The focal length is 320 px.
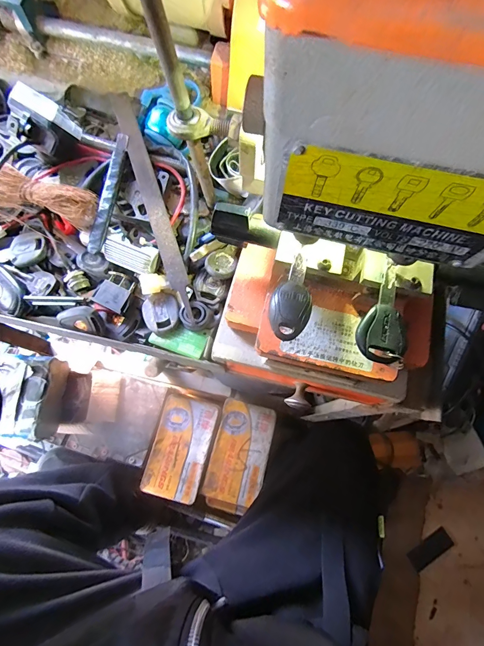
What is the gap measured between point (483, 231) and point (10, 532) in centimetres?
43.4

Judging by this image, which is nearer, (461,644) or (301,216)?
(301,216)

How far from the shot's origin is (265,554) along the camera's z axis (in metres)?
0.406

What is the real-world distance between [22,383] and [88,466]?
0.580ft

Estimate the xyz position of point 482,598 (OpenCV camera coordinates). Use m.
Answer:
(0.509, 0.581, 0.685)

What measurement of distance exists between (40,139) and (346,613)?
0.602 m

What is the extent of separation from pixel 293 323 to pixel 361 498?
42.9 cm

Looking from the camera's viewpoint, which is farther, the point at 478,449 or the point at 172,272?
the point at 478,449

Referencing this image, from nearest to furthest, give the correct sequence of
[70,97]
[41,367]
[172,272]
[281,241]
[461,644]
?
1. [281,241]
2. [172,272]
3. [70,97]
4. [41,367]
5. [461,644]

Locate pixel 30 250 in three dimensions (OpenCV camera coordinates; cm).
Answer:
(-19.1, -6.6, 29.3)

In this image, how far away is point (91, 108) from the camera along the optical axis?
1.112 ft

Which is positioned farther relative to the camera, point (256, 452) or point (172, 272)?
point (256, 452)

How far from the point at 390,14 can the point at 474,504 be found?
0.941 metres

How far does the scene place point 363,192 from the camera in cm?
12.0

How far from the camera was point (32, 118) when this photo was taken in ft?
0.921

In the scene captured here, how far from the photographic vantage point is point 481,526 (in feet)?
2.337

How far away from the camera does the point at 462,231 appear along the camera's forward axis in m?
0.128

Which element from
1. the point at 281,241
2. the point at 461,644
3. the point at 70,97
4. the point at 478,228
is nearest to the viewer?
the point at 478,228

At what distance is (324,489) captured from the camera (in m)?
0.479

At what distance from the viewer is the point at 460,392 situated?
507 mm

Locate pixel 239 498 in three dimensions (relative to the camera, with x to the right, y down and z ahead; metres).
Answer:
(-0.004, 0.297, 0.546)

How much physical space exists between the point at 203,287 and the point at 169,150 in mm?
136

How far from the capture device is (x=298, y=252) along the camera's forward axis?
0.667ft
